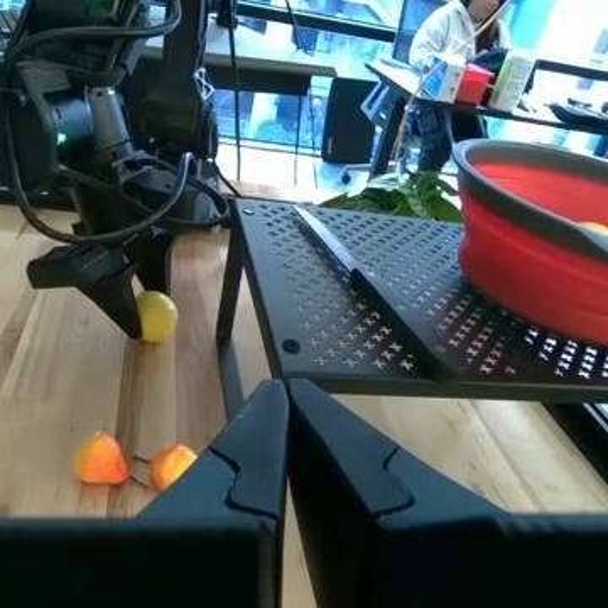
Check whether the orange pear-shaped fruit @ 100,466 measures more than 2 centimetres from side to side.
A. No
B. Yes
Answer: B
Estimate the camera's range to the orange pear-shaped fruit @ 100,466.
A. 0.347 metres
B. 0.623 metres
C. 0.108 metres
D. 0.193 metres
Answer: A
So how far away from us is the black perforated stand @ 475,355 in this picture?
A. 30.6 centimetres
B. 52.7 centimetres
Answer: A
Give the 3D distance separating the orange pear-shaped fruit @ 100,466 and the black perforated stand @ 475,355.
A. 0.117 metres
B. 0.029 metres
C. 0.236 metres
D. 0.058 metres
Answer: C
